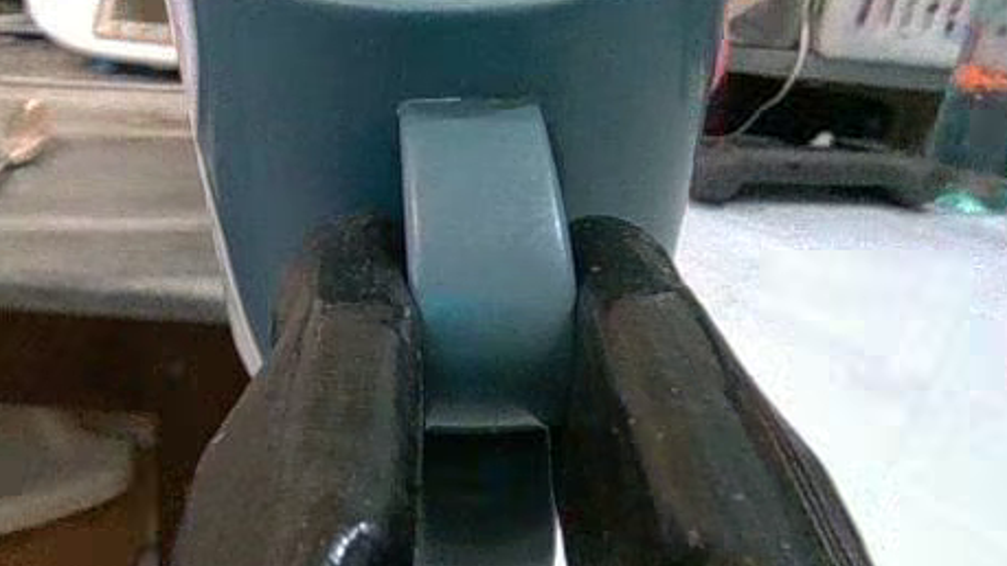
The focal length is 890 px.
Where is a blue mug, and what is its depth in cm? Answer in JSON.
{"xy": [448, 27], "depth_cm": 8.8}
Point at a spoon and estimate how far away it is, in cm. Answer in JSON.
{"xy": [25, 137], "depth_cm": 61.0}
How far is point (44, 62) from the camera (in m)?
0.820
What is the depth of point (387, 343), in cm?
7.0
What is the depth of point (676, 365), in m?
0.066
